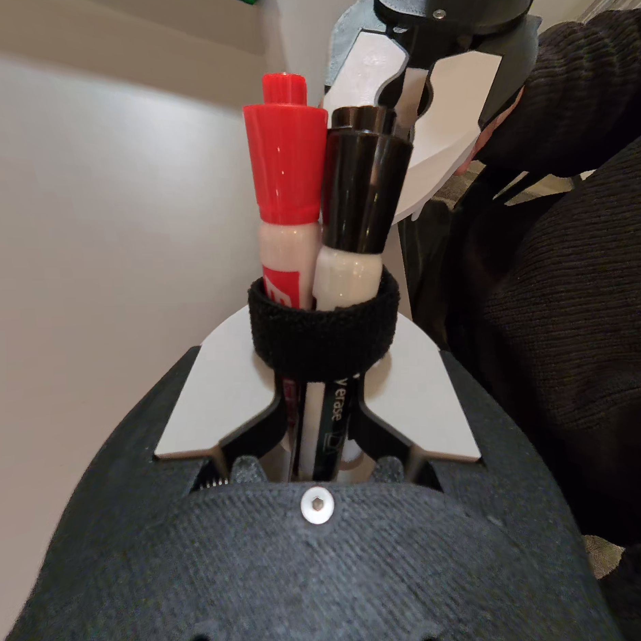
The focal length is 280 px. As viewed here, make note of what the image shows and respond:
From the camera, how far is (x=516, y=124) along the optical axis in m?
0.227

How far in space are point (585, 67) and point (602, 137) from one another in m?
0.074

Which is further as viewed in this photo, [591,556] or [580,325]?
[591,556]

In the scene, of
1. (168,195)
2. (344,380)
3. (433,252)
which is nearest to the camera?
(344,380)

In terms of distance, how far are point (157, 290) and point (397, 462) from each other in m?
0.159

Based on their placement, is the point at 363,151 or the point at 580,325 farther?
the point at 580,325

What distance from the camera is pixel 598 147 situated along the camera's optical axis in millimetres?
267

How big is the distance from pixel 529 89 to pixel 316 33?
216 millimetres

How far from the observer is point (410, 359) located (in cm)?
8.9

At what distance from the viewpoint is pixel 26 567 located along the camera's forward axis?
0.378 feet

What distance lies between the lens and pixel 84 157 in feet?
0.548

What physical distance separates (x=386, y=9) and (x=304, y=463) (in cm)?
20.4

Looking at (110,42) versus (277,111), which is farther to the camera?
(110,42)

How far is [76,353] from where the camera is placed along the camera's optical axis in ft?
0.461

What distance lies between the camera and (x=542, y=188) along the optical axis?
55.42 inches

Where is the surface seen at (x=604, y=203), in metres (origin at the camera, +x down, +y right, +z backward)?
(-0.092, 0.222, -0.212)

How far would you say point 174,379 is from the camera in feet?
0.268

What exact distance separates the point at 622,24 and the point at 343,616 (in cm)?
41.3

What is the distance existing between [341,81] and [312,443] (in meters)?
0.152

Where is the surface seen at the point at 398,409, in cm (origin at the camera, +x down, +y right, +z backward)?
(2.3, 2.1, -7.3)

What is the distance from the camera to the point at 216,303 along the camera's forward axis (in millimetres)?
173

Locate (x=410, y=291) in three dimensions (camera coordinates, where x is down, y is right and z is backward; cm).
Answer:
(-3.5, 10.9, -33.0)

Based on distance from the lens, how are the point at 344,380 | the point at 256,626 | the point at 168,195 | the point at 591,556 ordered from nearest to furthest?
the point at 256,626 → the point at 344,380 → the point at 168,195 → the point at 591,556
